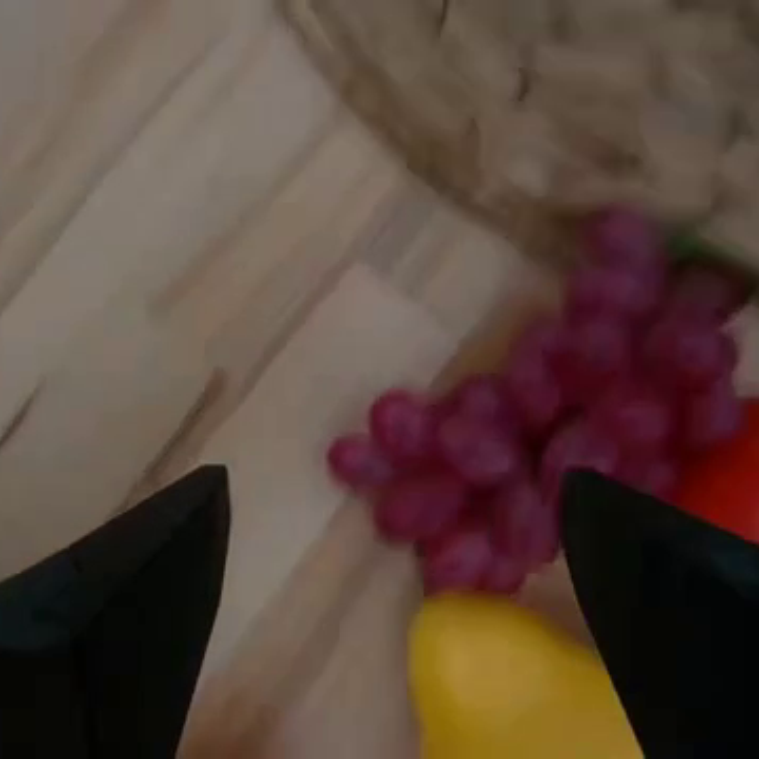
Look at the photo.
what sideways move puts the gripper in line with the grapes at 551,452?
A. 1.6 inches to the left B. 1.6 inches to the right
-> B.
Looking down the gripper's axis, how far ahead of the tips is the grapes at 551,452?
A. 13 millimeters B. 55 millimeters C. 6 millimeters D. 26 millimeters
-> B.
